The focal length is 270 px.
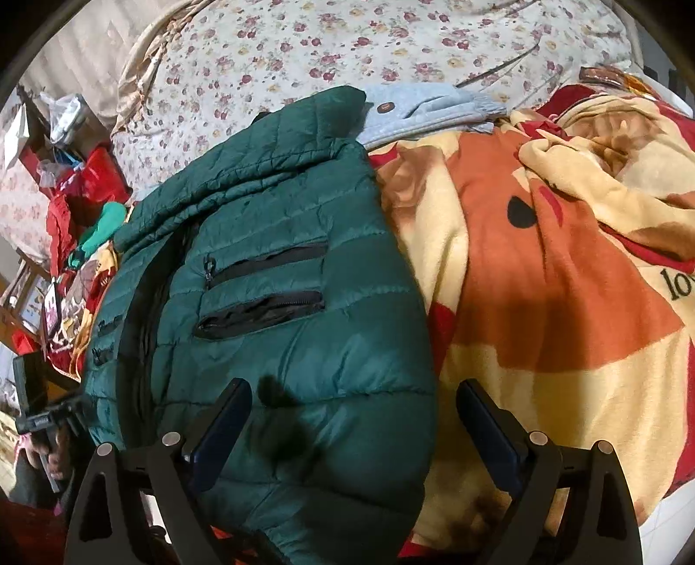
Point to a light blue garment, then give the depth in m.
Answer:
(426,106), 0.300 m

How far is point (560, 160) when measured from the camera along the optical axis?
14.3cm

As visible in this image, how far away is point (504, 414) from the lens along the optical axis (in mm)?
75

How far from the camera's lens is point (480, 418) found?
0.081 meters

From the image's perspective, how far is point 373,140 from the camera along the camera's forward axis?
0.307 meters

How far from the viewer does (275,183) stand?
27.9 centimetres

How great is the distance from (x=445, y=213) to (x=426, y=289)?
0.170 feet

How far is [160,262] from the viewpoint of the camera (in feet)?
0.812

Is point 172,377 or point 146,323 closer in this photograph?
point 172,377

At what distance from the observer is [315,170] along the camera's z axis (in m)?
0.255

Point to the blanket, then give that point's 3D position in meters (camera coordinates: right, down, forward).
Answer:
(543, 281), at (0.109, -0.003, 0.122)

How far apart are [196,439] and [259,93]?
60.8 cm

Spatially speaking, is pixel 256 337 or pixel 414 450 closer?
pixel 414 450

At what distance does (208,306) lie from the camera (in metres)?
0.184

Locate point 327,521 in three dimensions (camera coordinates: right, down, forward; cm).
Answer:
(-0.8, 9.0, 7.2)

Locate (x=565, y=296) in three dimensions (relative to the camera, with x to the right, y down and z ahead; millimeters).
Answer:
(116, 4, 109)

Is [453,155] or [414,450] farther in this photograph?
[453,155]

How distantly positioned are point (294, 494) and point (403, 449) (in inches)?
2.02

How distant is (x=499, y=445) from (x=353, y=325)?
0.079m

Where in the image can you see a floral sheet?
[348,43]
